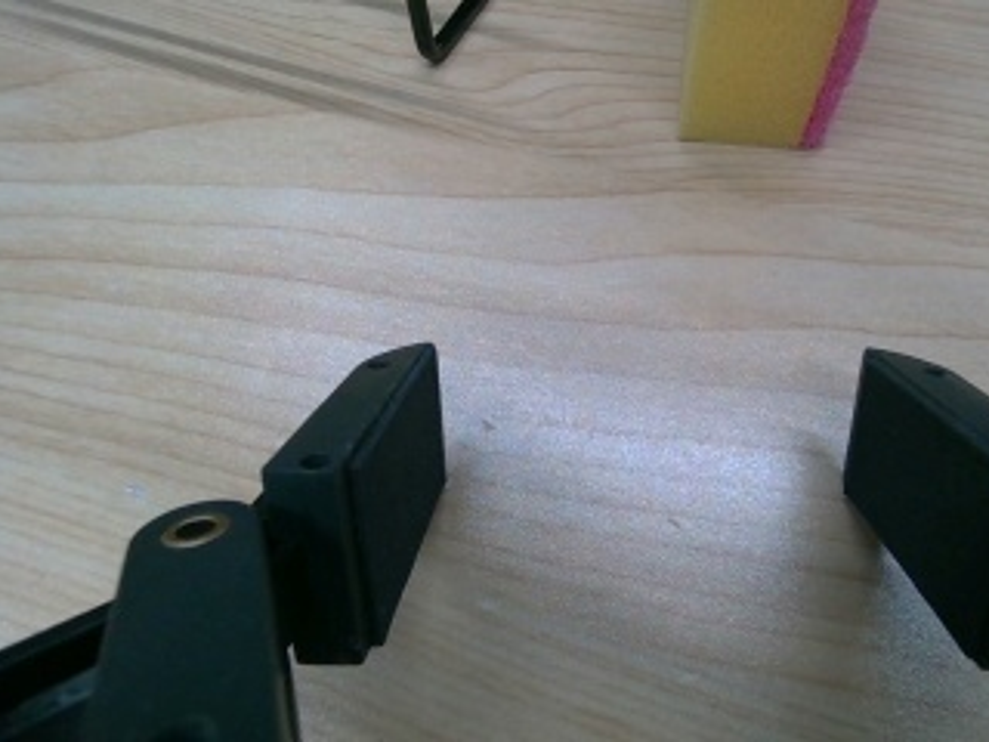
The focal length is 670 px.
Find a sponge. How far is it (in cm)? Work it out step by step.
Pixel: (771, 72)
Edge pixels: (684, 74), (848, 74)
Apparent size = 848 − 684 = 164 px
Physical size ≈ 3.0 cm
Distance from the camera = focal length × physical size / apparent size = 670 × 3.0 / 164 = 12.3 cm
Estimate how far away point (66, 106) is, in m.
0.147
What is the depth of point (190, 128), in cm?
14.4
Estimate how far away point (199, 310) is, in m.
0.122
